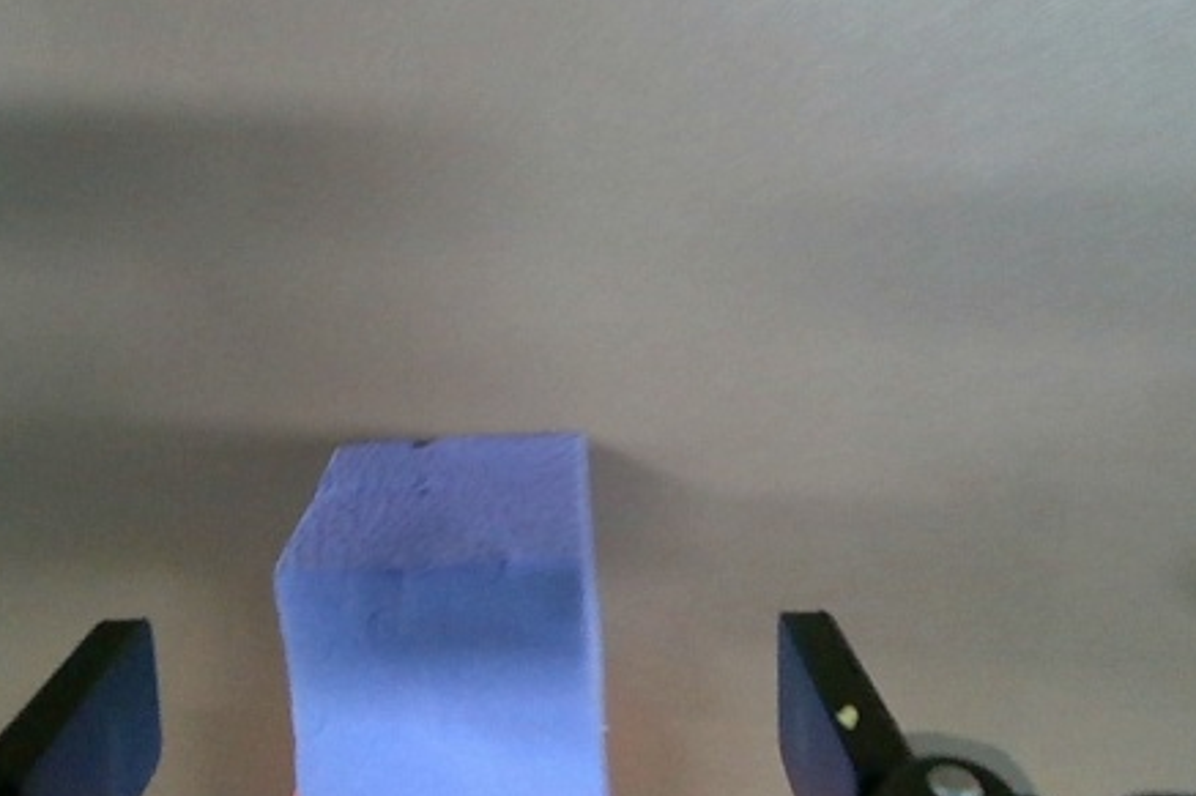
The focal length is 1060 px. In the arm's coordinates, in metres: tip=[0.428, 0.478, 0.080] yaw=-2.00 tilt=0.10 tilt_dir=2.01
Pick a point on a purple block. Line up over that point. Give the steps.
Purple block: at (447, 635)
Where the gripper would land: (483, 567)
Gap right in the image ≈ -0.007 m
Gap up in the image ≈ -0.012 m
Image right, in the arm's axes = (cos(yaw), sin(yaw)) = (cos(-2.00), sin(-2.00)) = (-0.416, -0.909)
Image up, in the arm's axes = (-sin(yaw), cos(yaw)) = (0.909, -0.416)
Move = gap right × image right + gap up × image up = -0.007 × (-0.416, -0.909) + (-0.012) × (0.909, -0.416) = (-0.008, 0.011) m
New position = tip + move = (0.428, 0.478) + (-0.008, 0.011) = (0.420, 0.489) m
Distance to move = √((-0.008)² + 0.011²) = 0.014 m
Lined up before the move (within 0.02 m)? 0.014 < 0.02, so yes
